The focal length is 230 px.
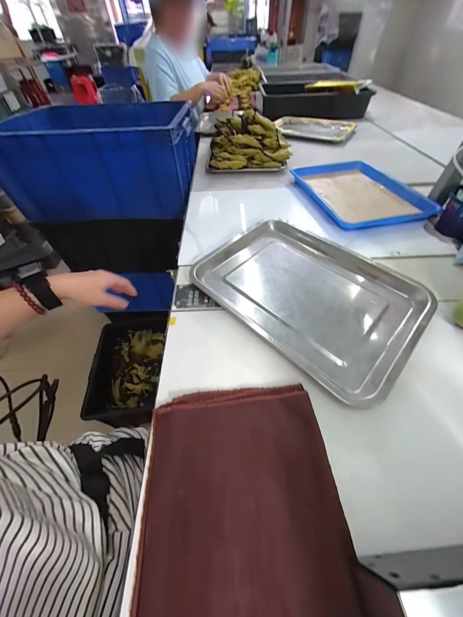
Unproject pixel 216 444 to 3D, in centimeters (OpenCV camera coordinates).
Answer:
(-1.7, 15.6, 26.1)

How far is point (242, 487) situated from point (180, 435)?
84mm

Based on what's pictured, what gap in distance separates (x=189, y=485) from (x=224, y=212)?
2.260 feet

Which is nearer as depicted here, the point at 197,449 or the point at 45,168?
the point at 197,449

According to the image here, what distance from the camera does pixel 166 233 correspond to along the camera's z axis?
0.702m

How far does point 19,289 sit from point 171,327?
8.58 inches

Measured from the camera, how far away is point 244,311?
15.22 inches

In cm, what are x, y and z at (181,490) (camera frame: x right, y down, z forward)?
(-5.1, 18.7, 23.6)

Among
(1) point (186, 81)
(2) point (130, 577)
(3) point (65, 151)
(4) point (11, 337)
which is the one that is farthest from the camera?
(4) point (11, 337)

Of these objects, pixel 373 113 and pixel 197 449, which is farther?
pixel 373 113

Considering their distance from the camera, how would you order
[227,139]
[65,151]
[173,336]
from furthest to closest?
[227,139]
[65,151]
[173,336]

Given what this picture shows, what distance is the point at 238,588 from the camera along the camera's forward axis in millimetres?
196

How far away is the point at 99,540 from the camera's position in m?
0.254

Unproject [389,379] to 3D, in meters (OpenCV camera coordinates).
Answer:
(0.198, 0.090, 0.286)

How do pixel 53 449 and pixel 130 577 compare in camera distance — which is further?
pixel 53 449

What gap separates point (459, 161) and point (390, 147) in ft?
1.694

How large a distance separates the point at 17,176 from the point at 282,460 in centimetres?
86.9

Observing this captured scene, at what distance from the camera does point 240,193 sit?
25.75 inches

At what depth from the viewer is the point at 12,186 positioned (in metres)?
0.610

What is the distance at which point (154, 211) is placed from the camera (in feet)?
2.242

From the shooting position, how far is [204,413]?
0.911 feet

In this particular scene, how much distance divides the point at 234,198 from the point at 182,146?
19.4 centimetres

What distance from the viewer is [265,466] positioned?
24.7 cm
